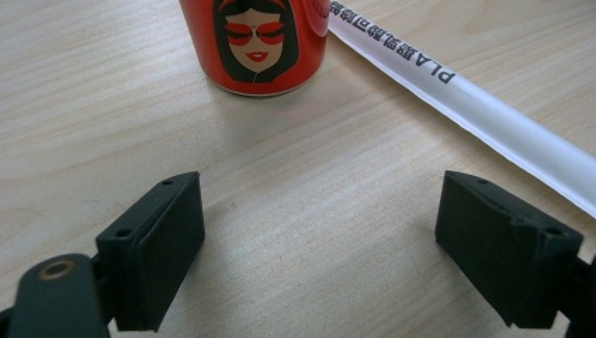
Q: Is the surface at 565,237 nearer than 100 mm to the camera or not? Yes or no?
A: yes
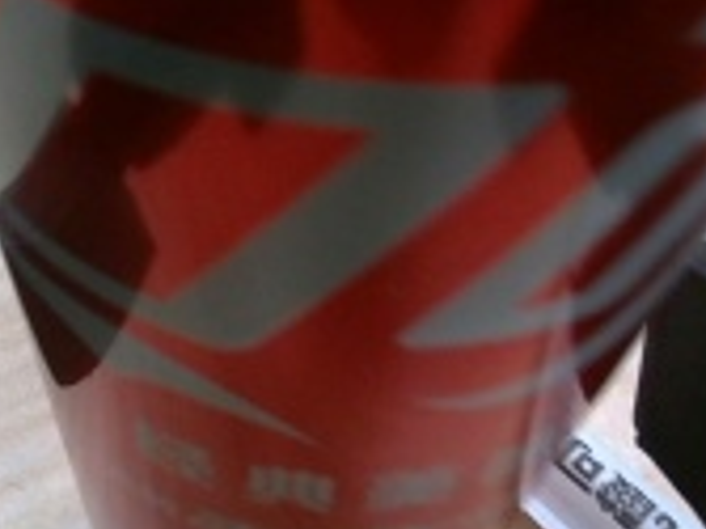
Q: Is the surface at 137,327 nearer than 100 mm to the camera or not? Yes or no?
A: yes
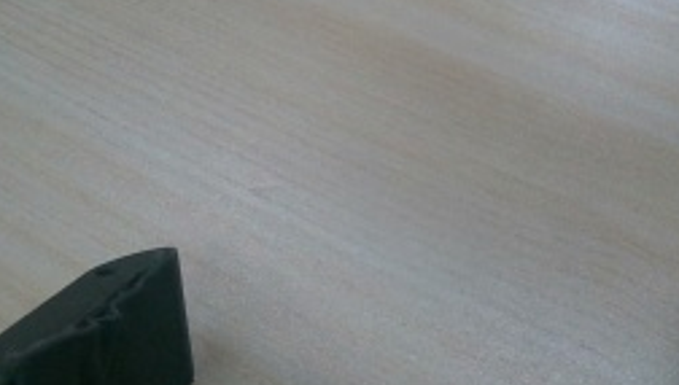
Q: Is the surface at 187,157 nearer than 180 mm to the camera or not? Yes or no?
A: yes
